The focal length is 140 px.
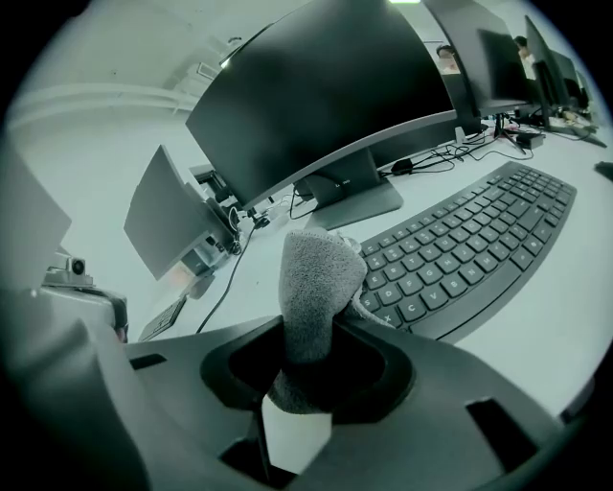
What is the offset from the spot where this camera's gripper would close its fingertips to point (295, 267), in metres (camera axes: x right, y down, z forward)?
(-0.001, -0.038, -0.010)

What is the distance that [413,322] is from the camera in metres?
0.081

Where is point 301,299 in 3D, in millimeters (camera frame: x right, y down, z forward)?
(-4, 35, 89)

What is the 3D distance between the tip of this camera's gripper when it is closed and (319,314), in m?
0.027

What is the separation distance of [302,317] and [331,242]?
5.6cm

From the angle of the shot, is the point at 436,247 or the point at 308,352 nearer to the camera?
the point at 308,352

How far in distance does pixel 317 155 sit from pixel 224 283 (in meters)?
0.384

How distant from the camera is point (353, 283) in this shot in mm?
98

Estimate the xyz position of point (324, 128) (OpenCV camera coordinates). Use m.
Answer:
(0.030, -0.216, 0.227)

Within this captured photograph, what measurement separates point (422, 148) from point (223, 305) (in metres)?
0.757

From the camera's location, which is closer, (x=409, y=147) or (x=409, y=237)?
(x=409, y=237)

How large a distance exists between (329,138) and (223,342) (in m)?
0.316

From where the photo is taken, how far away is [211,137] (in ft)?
0.910

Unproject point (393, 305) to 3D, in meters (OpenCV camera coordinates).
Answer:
(0.066, 0.047, 0.098)

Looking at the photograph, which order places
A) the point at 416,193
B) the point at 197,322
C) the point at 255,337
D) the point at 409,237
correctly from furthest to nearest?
the point at 197,322 → the point at 416,193 → the point at 409,237 → the point at 255,337

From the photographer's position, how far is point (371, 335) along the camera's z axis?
63mm

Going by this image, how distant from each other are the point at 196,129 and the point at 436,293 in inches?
21.59

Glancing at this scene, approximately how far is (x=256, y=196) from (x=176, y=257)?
0.379 metres

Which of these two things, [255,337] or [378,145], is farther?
[378,145]

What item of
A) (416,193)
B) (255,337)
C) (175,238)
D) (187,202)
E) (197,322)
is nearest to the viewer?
(255,337)

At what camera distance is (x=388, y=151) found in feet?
1.354

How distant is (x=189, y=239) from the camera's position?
37.7 cm

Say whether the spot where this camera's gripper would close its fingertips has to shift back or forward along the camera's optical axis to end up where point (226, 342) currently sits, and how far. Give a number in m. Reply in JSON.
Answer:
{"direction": "back", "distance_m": 0.054}

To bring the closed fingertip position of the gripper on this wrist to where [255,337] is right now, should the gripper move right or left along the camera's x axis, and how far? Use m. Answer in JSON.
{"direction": "left", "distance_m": 0.020}

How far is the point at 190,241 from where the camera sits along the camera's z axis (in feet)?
1.248

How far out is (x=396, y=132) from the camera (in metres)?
0.195

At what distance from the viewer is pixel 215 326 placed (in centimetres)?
22.1
